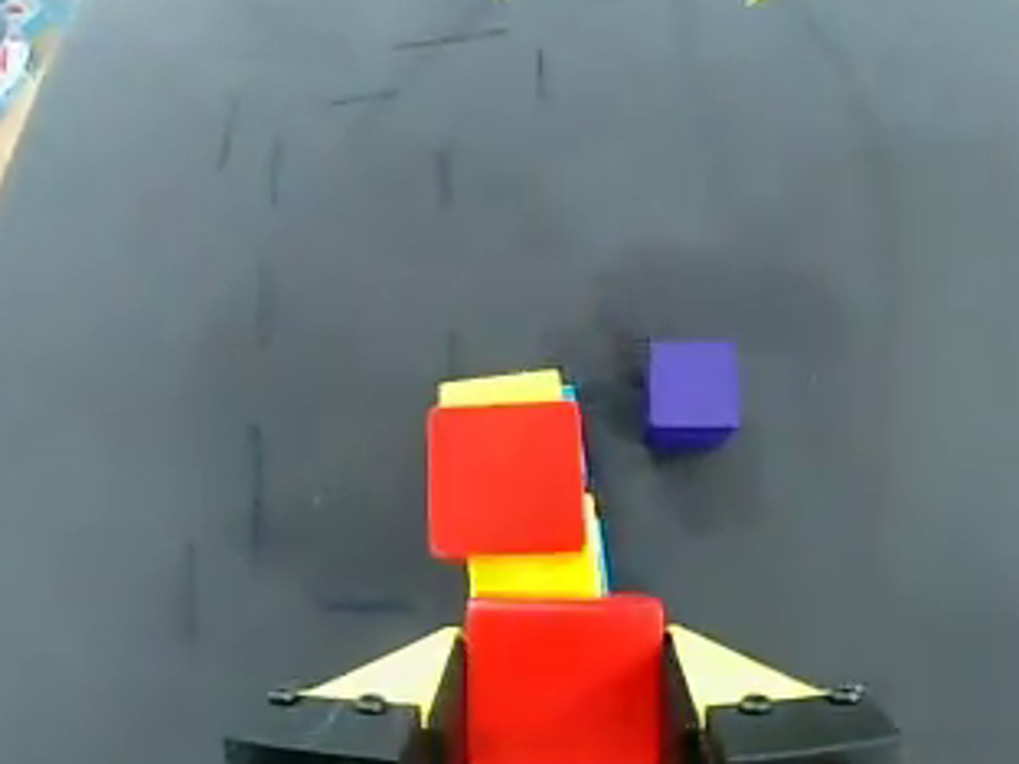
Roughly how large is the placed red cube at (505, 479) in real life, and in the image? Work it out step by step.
Physical span ≈ 3.0 cm
Opposite edges: (429, 479), (586, 479)
Apparent span = 586 − 429 = 157 px
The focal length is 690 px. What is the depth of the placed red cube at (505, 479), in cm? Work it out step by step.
Depth = focal length × physical span ÷ apparent span = 690 × 3.0 ÷ 157 = 13.2 cm
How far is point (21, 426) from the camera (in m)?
0.266
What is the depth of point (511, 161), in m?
0.295
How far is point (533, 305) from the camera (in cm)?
27.3
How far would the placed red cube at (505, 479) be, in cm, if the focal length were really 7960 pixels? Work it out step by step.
Depth = focal length × physical span ÷ apparent span = 7960 × 3.0 ÷ 157 = 152.1 cm
